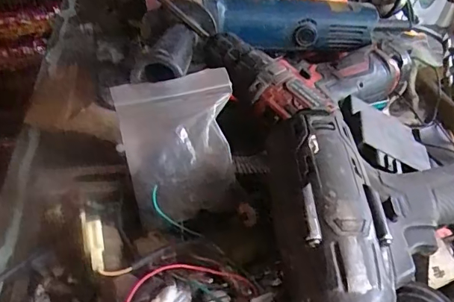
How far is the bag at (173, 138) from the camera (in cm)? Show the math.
Edges: (149, 82), (183, 221)
Physical span: about 11.2 cm
Span in pixels = sqrt((183 - 149)^2 + (221 - 82)^2) = 143 px
Focal length: about 470 px
Depth = focal length * physical span / span in pixels = 470 * 11.2 / 143 = 36.8 cm
